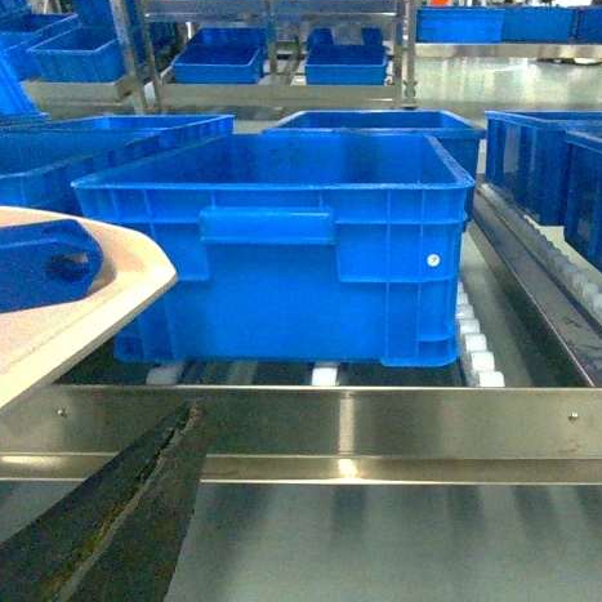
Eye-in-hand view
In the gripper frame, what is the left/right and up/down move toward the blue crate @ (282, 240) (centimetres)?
left 8.1 centimetres; down 8.5 centimetres
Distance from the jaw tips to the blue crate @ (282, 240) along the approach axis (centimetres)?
28.6 centimetres
